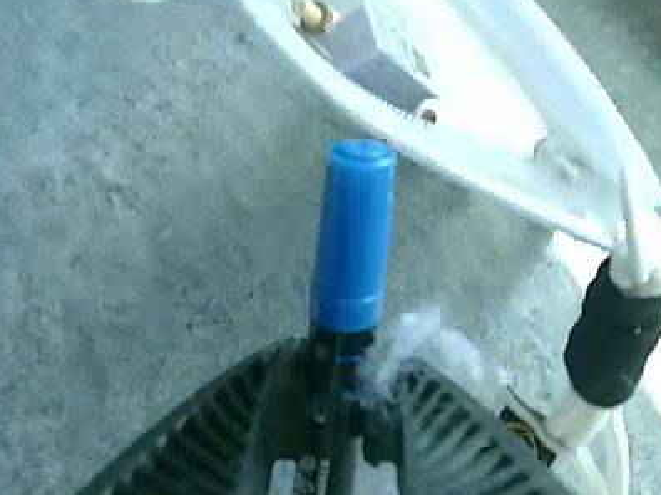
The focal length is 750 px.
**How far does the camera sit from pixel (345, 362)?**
12.0 centimetres.

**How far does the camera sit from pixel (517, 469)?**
9.8 centimetres.

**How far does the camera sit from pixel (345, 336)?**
11.9 centimetres.

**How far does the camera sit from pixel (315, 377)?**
12.2 centimetres.

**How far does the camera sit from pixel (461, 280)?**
31.6 centimetres.

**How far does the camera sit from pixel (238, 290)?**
29.6 centimetres.

